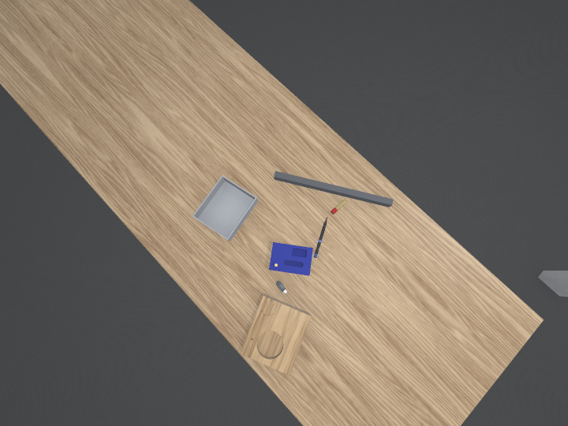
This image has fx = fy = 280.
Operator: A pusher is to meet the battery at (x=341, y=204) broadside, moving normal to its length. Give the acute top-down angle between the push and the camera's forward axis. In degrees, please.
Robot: 42 degrees
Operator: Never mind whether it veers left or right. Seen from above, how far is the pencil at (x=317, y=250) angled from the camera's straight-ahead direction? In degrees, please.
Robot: 18 degrees
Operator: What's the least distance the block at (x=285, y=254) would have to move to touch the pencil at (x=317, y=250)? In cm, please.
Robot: 1.1 cm
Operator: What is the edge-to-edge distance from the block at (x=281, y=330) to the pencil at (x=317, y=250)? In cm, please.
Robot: 11.8 cm
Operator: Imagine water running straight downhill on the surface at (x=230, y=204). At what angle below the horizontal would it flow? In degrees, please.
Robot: 0 degrees
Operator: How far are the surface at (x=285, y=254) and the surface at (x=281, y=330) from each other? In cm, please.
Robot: 15.5 cm
